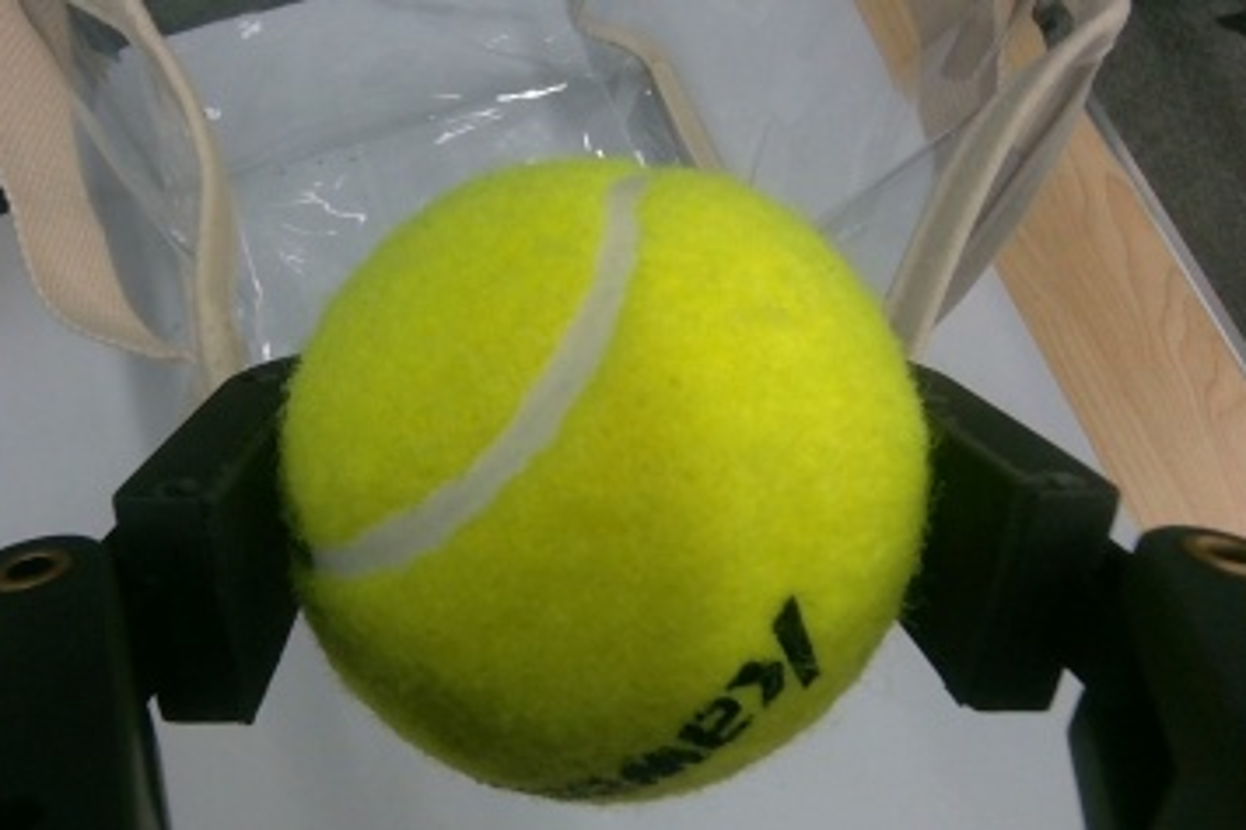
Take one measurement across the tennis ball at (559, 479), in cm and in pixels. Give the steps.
Physical size ≈ 6.6 cm
Edge pixels: (281, 479), (929, 479)
Size in the image = 929 - 281 = 648 px
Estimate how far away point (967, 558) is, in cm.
8.0
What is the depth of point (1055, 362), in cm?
33.7
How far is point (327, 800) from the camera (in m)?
0.293
